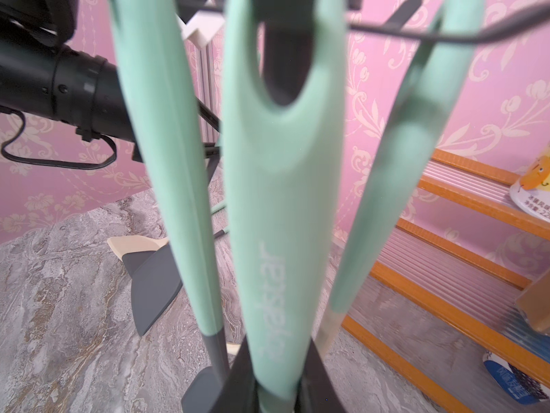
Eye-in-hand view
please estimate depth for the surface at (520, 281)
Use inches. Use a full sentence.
In camera coordinates, the surface at (520, 281) has a depth of 12.6 inches.
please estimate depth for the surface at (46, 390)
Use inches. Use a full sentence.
In camera coordinates, the surface at (46, 390) has a depth of 12.4 inches.
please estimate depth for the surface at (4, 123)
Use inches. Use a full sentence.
In camera coordinates, the surface at (4, 123) has a depth of 18.4 inches.
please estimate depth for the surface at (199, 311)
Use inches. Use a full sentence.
In camera coordinates, the surface at (199, 311) has a depth of 3.5 inches.
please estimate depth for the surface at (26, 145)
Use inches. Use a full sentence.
In camera coordinates, the surface at (26, 145) has a depth of 19.8 inches.
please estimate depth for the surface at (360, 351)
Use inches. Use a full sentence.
In camera coordinates, the surface at (360, 351) has a depth of 15.2 inches.
